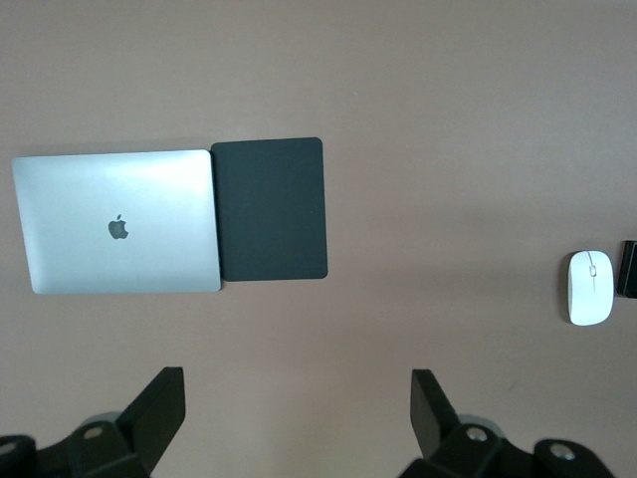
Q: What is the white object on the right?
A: It is a computer mouse.
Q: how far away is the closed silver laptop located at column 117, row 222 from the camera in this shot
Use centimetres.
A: 57.8
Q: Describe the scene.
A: A closed silver laptop lies on a plain light surface, right next to a dark mouse pad. A white mouse sits off to the right beside a black object that is cut off by the edge. Two black gripper parts show at the bottom.
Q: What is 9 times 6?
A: 9 times 6 is 54.
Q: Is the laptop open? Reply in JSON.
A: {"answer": "no"}
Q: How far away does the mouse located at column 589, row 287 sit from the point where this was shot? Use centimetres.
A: 55.0
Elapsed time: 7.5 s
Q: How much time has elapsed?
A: 7.5 seconds
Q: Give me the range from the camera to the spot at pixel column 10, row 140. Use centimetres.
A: 57.1
